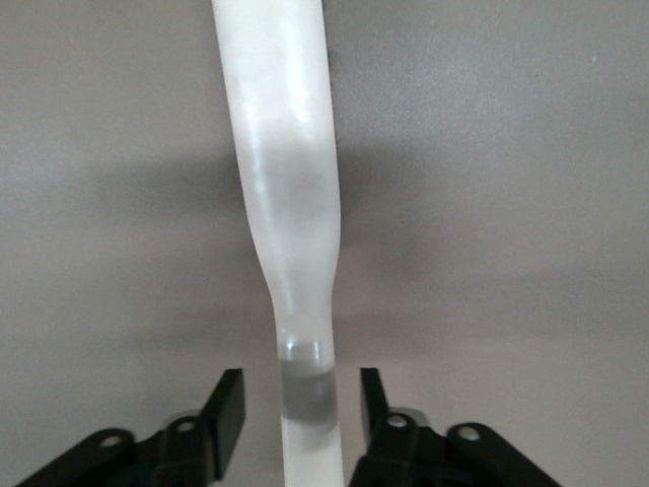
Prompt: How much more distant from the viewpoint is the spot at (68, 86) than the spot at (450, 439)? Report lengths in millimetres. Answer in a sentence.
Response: The spot at (68, 86) is 86 mm farther back.

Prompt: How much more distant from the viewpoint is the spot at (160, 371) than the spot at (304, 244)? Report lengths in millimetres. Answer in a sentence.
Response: The spot at (160, 371) is 78 mm farther back.

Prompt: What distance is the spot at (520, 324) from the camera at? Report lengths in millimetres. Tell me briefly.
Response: Depth: 205 mm.

